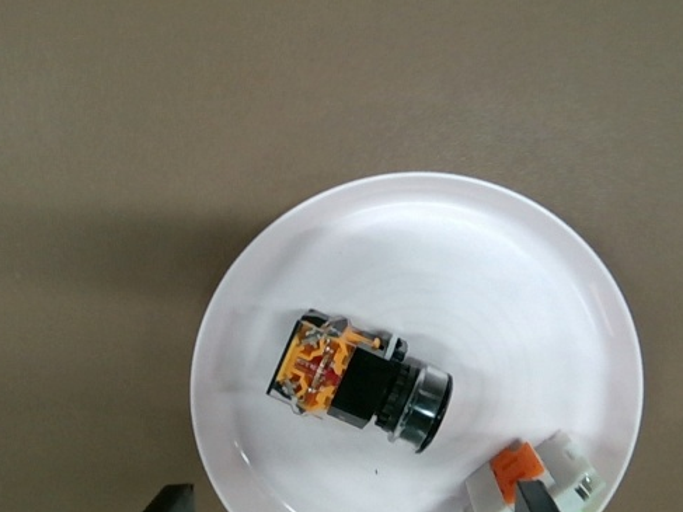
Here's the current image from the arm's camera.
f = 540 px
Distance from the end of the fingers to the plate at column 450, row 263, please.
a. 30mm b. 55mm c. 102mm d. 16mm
c. 102mm
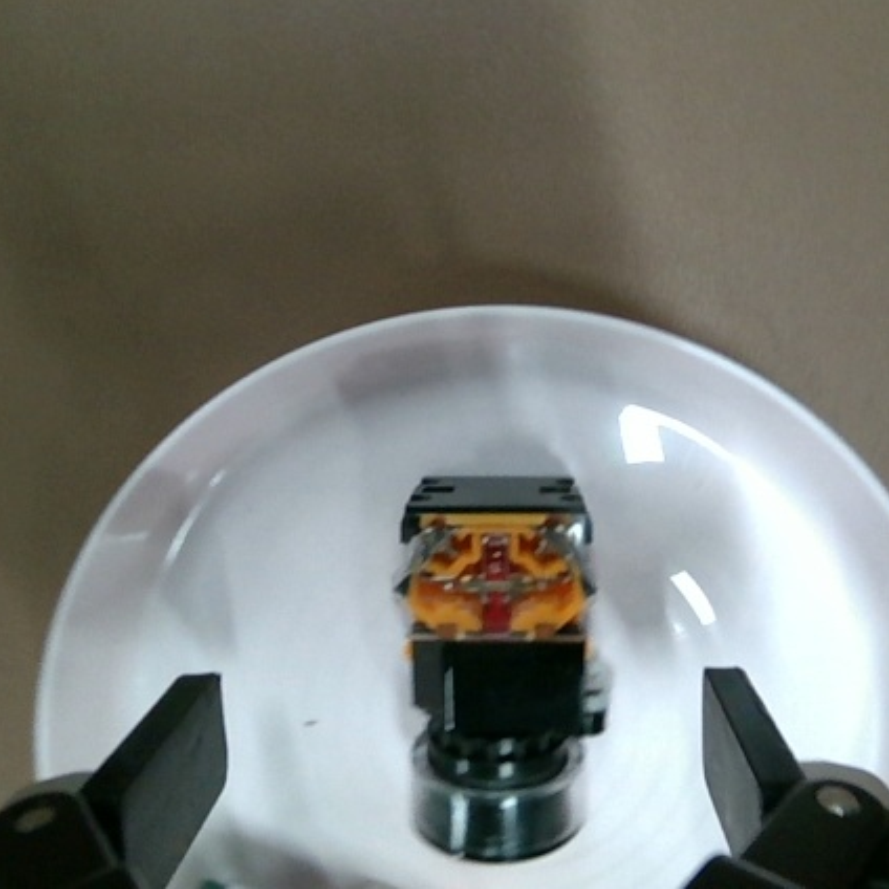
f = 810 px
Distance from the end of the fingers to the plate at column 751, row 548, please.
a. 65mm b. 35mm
a. 65mm
